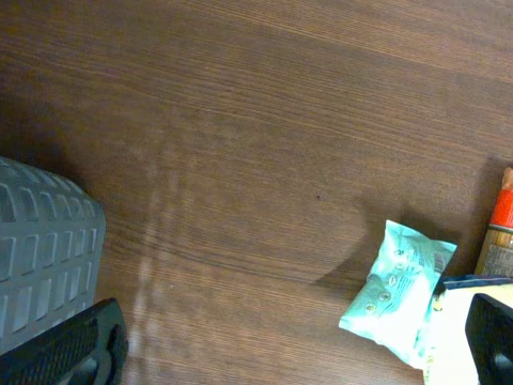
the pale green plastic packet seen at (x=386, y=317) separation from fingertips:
265 mm
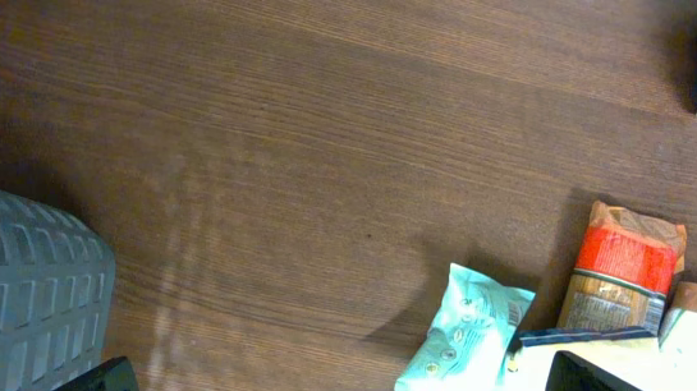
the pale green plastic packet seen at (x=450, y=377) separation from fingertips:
265 mm
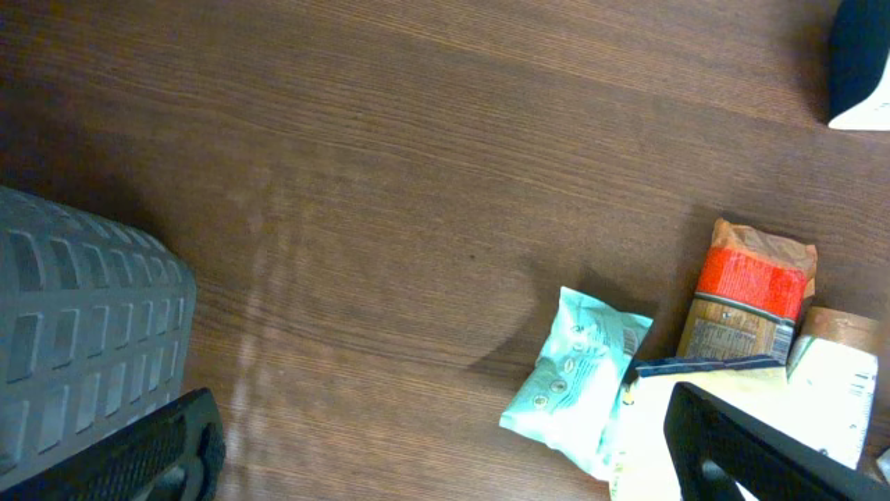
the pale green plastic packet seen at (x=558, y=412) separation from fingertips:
265 mm
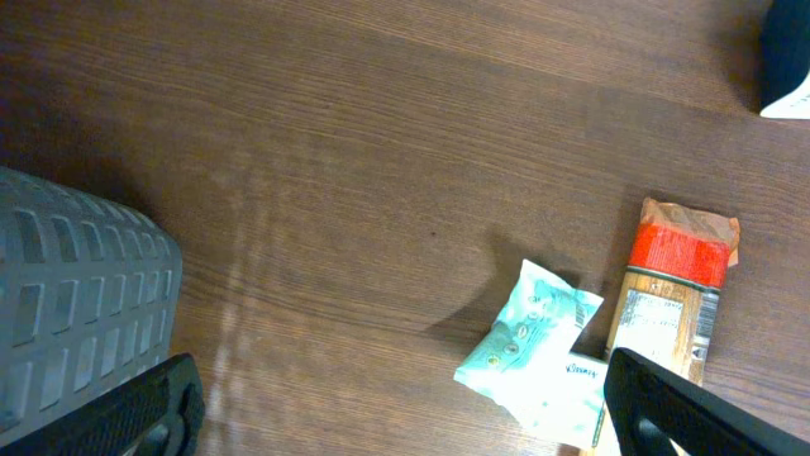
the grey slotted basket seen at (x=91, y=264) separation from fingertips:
216 mm
